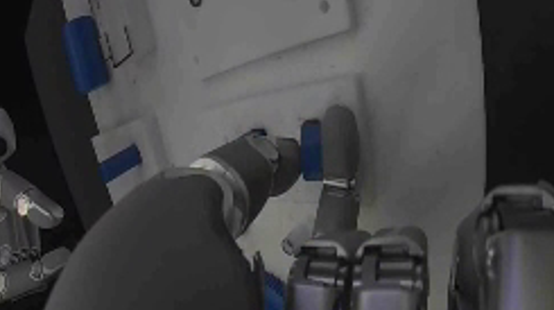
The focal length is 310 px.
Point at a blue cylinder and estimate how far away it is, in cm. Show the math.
Position in the image: (82, 35)
Opposite edges: (77, 20), (94, 90)
Apparent size = sqrt((94 - 77)^2 + (90 - 20)^2) = 72 px
True size ≈ 6.0 cm
Distance from the camera = focal length * true size / apparent size = 310 * 6.0 / 72 = 25.8 cm
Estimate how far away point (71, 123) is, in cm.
43.5
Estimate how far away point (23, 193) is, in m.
0.20
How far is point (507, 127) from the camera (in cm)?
10.3
